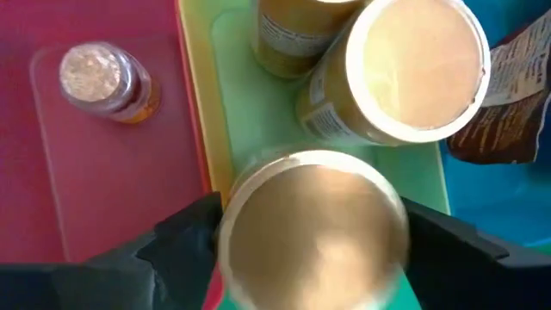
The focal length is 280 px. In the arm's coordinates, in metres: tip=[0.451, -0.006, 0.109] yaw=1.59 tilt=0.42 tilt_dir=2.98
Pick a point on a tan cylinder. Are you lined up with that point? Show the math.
Tan cylinder: pixel (311, 228)
Where the gripper would land: (305, 205)
Offset right in the picture ≈ -0.003 m
Offset up in the picture ≈ -0.004 m
Picture right, in the arm's axes = (cos(yaw), sin(yaw)) = (cos(1.59), sin(1.59)) = (-0.019, 1.000)
Picture up, in the arm's axes = (-sin(yaw), cos(yaw)) = (-1.000, -0.019)
Move = offset right × picture right + offset up × picture up = -0.003 × (-0.019, 1.000) + (-0.004) × (-1.000, -0.019) = (0.004, -0.003) m
Goal = tip + move = (0.451, -0.006) + (0.004, -0.003) = (0.455, -0.009) m
Distance to move = √(0.004² + (-0.003)²) = 0.005 m
Lined up (within 0.02 m)? 0.005 < 0.02, so yes
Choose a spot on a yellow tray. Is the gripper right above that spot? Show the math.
Yellow tray: pixel (225, 120)
Where the gripper would land: (305, 205)
Offset right in the picture ≈ -0.040 m
Offset up in the picture ≈ 0.050 m
Picture right, in the arm's axes = (cos(yaw), sin(yaw)) = (cos(1.59), sin(1.59)) = (-0.019, 1.000)
Picture up, in the arm's axes = (-sin(yaw), cos(yaw)) = (-1.000, -0.019)
Move = offset right × picture right + offset up × picture up = -0.040 × (-0.019, 1.000) + 0.050 × (-1.000, -0.019) = (-0.049, -0.041) m
Goal = tip + move = (0.451, -0.006) + (-0.049, -0.041) = (0.402, -0.047) m
Distance to move = √((-0.049)² + (-0.041)²) = 0.064 m
Lined up (within 0.02 m)? 0.064 ≥ 0.02, so no
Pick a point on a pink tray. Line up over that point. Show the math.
Pink tray: pixel (60, 164)
Where the gripper would land: (305, 205)
Offset right in the picture ≈ -0.157 m
Offset up in the picture ≈ 0.018 m
Picture right, in the arm's axes = (cos(yaw), sin(yaw)) = (cos(1.59), sin(1.59)) = (-0.019, 1.000)
Picture up, in the arm's axes = (-sin(yaw), cos(yaw)) = (-1.000, -0.019)
Move = offset right × picture right + offset up × picture up = -0.157 × (-0.019, 1.000) + 0.018 × (-1.000, -0.019) = (-0.015, -0.157) m
Goal = tip + move = (0.451, -0.006) + (-0.015, -0.157) = (0.436, -0.163) m
Distance to move = √((-0.015)² + (-0.157)²) = 0.158 m
Lined up to begin with (within 0.02 m)? 0.158 ≥ 0.02, so no
